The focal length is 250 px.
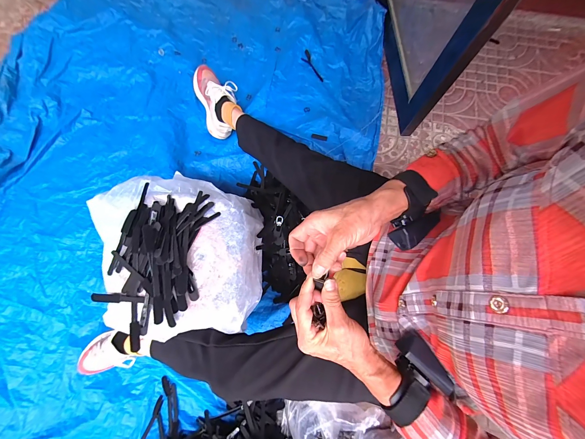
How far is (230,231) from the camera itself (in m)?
0.56

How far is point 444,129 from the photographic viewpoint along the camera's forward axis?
37.09 inches

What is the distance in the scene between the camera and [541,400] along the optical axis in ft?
0.52

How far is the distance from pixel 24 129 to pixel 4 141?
0.07 m

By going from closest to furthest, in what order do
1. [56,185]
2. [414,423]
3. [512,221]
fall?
[512,221]
[414,423]
[56,185]

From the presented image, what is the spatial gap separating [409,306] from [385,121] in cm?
80.8

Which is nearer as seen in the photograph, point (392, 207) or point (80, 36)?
point (392, 207)

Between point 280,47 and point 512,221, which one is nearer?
point 512,221

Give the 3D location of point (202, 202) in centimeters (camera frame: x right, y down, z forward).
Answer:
(-20.3, -3.8, 56.7)

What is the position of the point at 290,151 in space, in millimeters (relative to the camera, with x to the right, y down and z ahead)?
(-6, -167, 621)

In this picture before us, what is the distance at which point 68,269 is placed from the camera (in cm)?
79.4

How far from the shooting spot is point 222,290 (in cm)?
52.9

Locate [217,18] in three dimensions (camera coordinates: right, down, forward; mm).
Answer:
(-315, -841, 1055)

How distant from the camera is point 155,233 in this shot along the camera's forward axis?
0.52 metres

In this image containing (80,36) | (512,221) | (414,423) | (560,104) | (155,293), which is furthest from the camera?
(80,36)

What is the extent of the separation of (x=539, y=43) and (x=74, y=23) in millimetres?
1909

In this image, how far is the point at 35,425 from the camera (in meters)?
0.69

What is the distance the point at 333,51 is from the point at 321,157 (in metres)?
0.67

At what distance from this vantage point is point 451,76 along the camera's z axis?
1.998 feet

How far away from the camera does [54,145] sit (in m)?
0.88

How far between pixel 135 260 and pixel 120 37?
3.166ft

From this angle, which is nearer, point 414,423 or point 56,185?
point 414,423

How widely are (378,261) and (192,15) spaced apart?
1.24 metres
